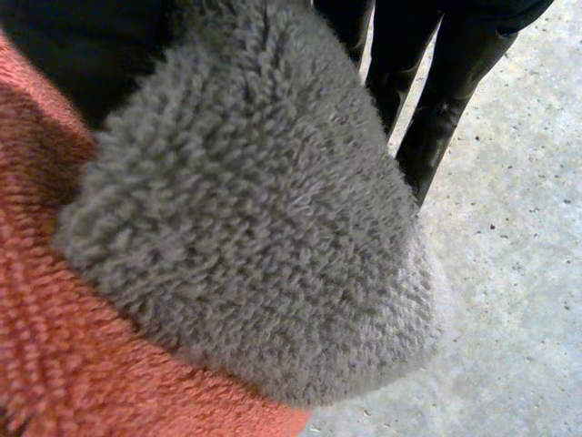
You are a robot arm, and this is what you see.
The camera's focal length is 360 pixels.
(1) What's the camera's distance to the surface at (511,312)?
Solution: 48.1 cm
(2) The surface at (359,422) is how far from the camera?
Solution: 48.2 cm
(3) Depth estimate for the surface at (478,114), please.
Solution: 53.4 cm
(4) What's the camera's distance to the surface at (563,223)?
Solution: 49.3 cm
